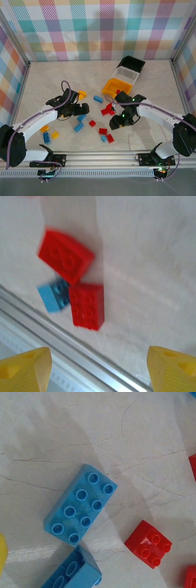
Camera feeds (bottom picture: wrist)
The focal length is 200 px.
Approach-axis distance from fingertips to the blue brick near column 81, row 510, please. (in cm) 6.1 cm
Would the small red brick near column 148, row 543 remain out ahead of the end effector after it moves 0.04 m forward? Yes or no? yes
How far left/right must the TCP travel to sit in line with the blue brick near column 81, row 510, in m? 0.018 m to the left
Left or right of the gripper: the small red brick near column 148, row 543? right
